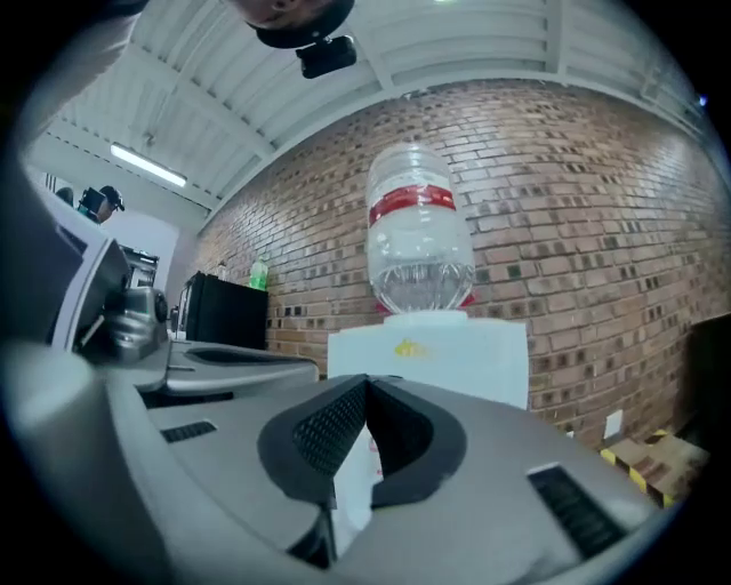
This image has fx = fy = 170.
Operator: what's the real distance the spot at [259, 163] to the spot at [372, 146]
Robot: 148.4 centimetres
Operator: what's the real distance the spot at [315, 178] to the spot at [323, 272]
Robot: 63.5 centimetres
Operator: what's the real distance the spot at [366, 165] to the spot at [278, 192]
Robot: 72.6 centimetres
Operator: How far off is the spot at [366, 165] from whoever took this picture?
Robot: 77.5 centimetres
